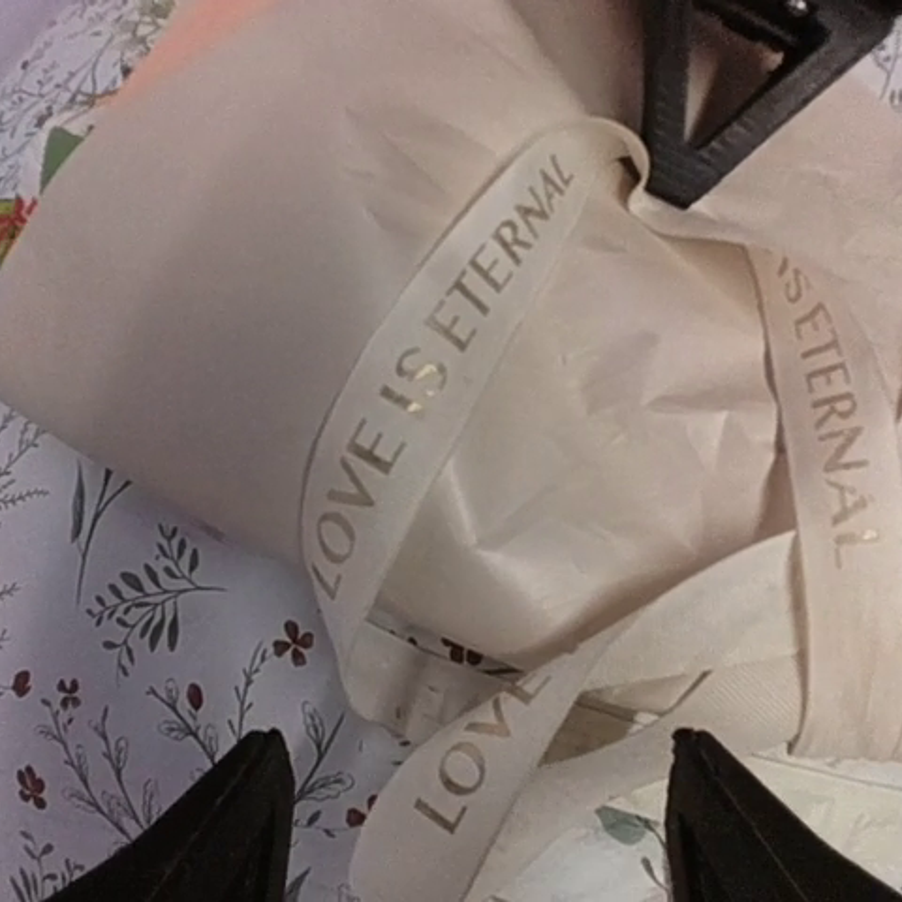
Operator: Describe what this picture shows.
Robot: A pale ribbon printed with "LOVE IS ETERNAL" loops around light-coloured wrapping on a floral cloth, with black gripper parts at the edges of the view.
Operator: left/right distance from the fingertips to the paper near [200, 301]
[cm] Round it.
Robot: The side-to-side move that centers the gripper on the paper near [200, 301] is 6 cm to the left.
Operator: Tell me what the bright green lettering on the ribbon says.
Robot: The lettering on the ribbon isn't bright green but a brownish gold, and it reads "LOVE IS ETERNAL".
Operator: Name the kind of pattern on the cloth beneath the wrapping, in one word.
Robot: Floral
